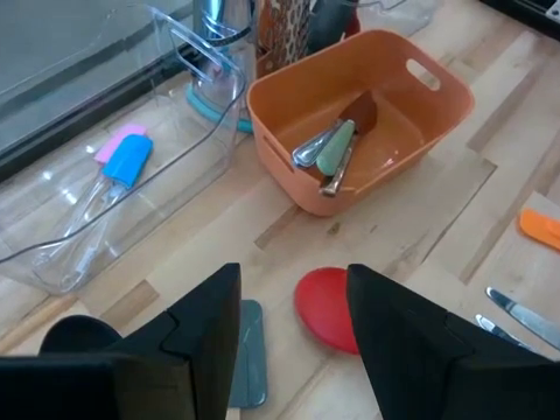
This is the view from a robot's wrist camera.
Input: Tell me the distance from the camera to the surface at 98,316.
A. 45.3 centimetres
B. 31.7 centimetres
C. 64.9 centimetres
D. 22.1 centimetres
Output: B
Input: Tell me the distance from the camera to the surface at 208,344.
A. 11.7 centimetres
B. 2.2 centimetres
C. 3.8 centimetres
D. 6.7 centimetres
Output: D
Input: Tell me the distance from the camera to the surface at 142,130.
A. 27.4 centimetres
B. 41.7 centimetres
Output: B
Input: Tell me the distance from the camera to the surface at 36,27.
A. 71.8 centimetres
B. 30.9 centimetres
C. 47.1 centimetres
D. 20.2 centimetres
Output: C
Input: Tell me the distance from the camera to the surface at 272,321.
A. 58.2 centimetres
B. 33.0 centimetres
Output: B
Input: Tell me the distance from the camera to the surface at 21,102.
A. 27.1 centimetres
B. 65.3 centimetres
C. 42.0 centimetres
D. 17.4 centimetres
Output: C
